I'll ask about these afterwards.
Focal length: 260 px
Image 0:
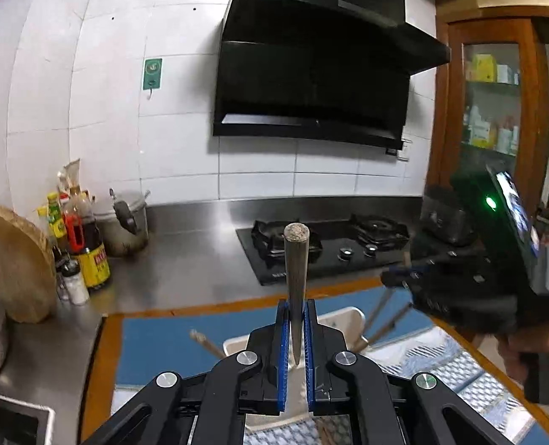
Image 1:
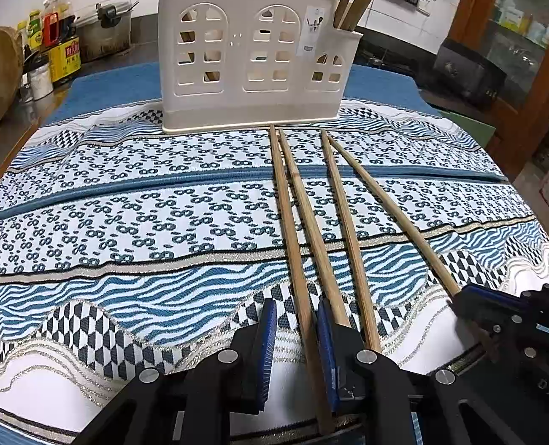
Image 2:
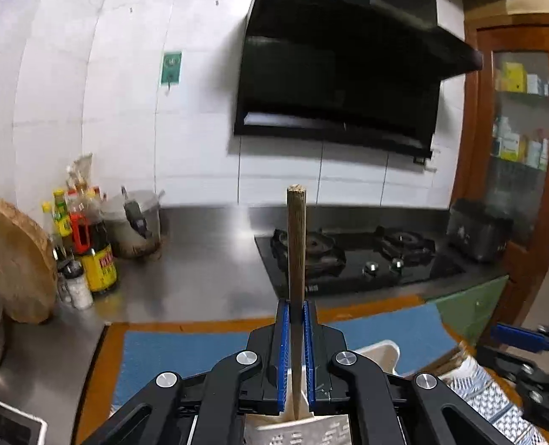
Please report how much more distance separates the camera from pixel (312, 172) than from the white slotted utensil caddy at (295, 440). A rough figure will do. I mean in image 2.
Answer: approximately 84 cm
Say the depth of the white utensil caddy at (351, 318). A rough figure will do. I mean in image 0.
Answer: approximately 35 cm
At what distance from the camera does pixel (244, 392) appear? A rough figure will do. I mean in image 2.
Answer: approximately 7 cm
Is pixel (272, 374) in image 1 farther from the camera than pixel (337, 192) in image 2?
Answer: no
